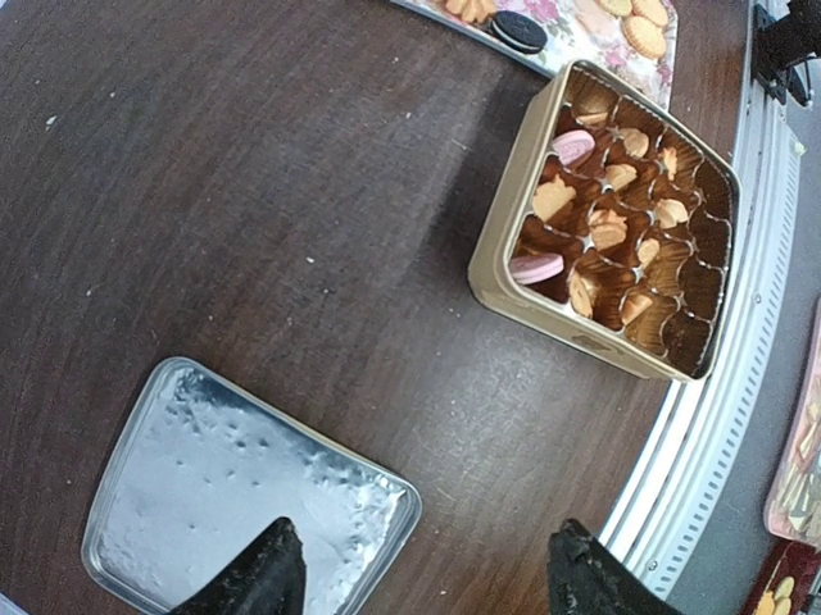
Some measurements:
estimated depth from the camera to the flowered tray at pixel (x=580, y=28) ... 30.9 centimetres.
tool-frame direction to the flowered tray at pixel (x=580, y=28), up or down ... Up.
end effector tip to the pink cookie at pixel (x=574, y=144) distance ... 25.1 centimetres.
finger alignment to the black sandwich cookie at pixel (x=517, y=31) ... 6.8 centimetres right, 17.3 centimetres up.
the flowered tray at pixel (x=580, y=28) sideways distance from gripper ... 13.8 centimetres right.
